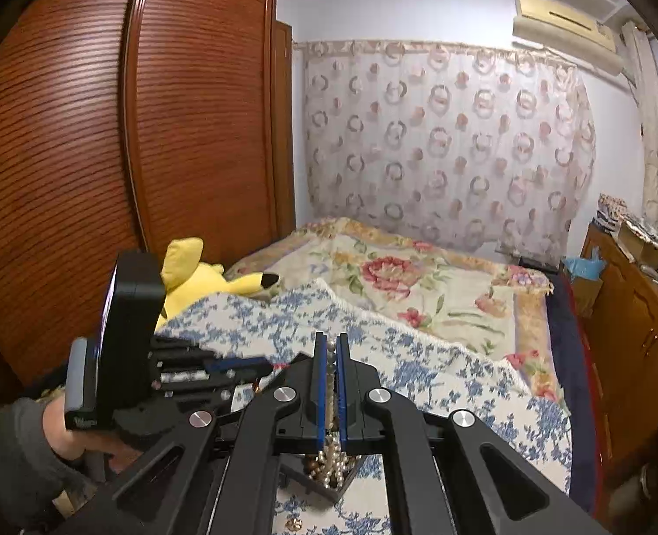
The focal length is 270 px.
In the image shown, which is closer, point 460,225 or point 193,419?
point 193,419

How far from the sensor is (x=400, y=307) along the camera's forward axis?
920 mm

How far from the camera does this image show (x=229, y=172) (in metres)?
1.054

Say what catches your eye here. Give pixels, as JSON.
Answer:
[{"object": "long beige bead necklace", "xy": [331, 361]}, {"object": "wooden wardrobe", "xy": [92, 177]}]

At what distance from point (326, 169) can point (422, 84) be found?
1.071 metres

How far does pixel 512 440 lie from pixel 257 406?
33.8 cm

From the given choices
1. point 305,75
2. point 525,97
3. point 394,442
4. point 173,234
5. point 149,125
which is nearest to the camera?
point 394,442

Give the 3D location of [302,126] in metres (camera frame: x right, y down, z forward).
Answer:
(-0.232, -1.218, 2.087)

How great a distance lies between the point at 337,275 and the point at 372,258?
0.235 m

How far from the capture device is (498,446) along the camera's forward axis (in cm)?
5.0

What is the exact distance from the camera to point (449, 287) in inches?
40.38

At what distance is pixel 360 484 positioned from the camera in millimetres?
211

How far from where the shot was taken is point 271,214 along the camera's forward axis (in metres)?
1.390

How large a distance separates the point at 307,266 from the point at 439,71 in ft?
5.459

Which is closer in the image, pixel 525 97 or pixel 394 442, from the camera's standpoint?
pixel 394 442

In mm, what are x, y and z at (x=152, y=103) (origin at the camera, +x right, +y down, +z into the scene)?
(-584, -548, 622)

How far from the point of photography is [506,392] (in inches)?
11.41

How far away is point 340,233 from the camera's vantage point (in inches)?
54.60
